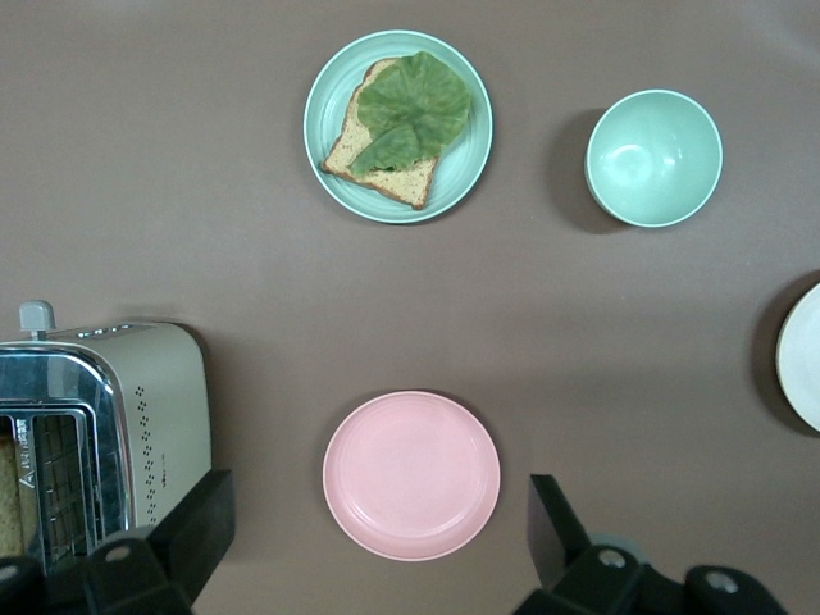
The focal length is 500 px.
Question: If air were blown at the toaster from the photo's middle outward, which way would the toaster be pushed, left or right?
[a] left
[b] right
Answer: [a] left

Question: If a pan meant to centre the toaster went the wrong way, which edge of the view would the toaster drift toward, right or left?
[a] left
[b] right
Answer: [a] left

